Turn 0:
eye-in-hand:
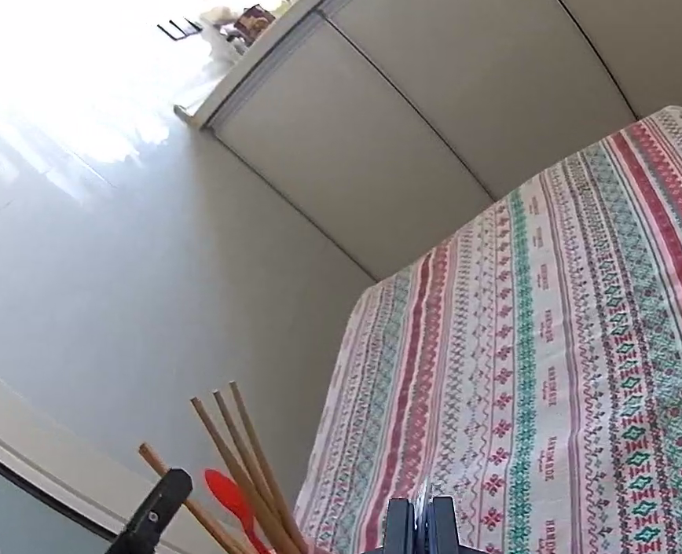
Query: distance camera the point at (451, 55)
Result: I'd say 0.952 metres.
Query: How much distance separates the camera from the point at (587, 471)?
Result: I'd estimate 0.274 metres.
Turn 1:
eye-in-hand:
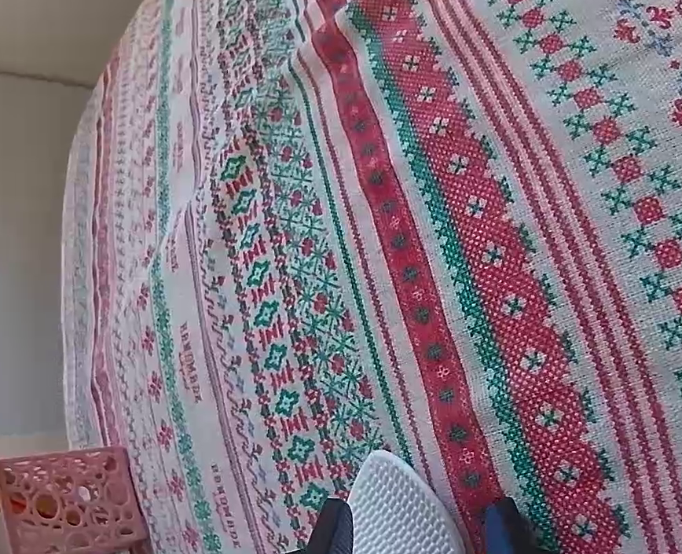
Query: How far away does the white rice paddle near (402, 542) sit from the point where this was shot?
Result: Looks like 0.128 metres.
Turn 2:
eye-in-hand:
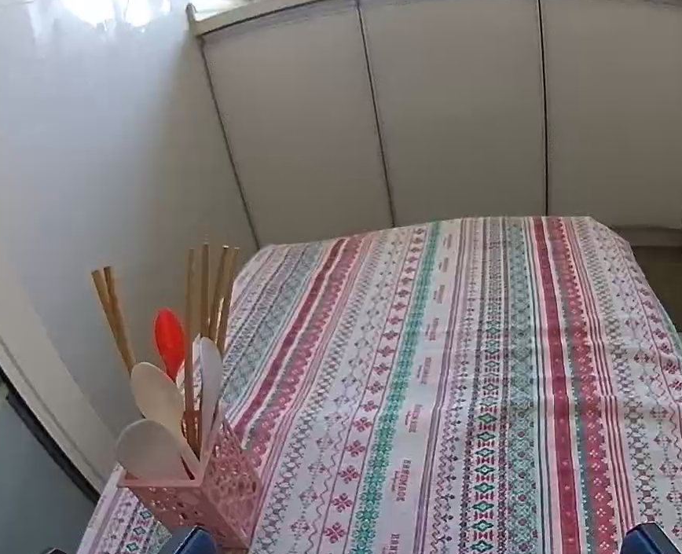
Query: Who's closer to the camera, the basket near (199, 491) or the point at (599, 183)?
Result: The basket near (199, 491).
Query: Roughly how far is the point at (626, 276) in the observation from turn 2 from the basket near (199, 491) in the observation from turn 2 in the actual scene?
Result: Around 0.561 metres.
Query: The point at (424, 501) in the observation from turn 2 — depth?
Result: 0.353 metres from the camera.
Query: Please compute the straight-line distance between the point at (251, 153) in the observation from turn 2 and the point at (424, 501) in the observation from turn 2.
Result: I get 1.103 metres.
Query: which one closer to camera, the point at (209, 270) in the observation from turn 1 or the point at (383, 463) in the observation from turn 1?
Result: Pretty sure it's the point at (383, 463) in the observation from turn 1.
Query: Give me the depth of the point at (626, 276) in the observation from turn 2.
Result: That's 0.558 metres.
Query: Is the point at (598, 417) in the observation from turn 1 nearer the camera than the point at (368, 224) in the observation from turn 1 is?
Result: Yes
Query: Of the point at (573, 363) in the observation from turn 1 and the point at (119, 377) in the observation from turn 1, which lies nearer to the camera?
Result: The point at (573, 363) in the observation from turn 1 is in front.
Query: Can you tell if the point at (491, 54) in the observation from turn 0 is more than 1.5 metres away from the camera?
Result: No
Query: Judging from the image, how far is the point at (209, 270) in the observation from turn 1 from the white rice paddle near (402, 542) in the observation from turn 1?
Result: Roughly 0.148 metres.
